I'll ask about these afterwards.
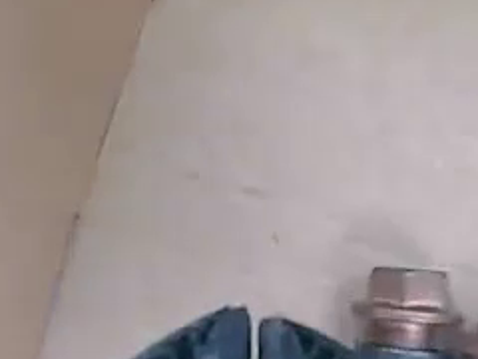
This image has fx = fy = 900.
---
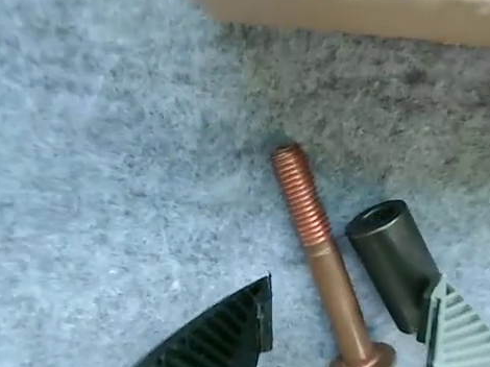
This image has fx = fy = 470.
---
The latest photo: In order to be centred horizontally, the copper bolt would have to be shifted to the left.
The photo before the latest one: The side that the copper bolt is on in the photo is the right.
